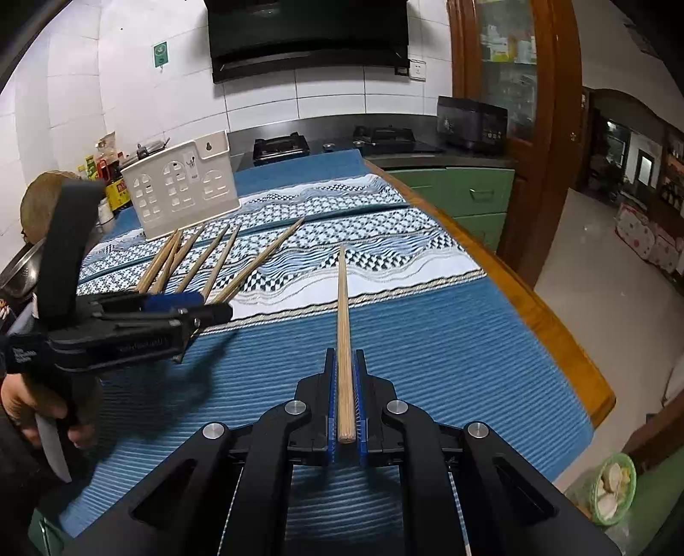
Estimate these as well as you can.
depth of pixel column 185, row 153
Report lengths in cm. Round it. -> around 32 centimetres
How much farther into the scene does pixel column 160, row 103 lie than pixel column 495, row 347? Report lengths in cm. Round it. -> around 58 centimetres
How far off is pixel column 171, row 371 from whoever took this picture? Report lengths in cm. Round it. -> around 18 centimetres
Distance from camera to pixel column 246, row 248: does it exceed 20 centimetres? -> yes
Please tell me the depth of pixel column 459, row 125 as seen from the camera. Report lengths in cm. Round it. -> around 84 centimetres
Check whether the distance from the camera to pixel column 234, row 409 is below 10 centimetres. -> no
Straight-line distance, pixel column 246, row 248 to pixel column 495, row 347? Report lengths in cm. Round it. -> around 29 centimetres
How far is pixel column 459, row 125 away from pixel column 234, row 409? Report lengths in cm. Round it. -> around 116 centimetres
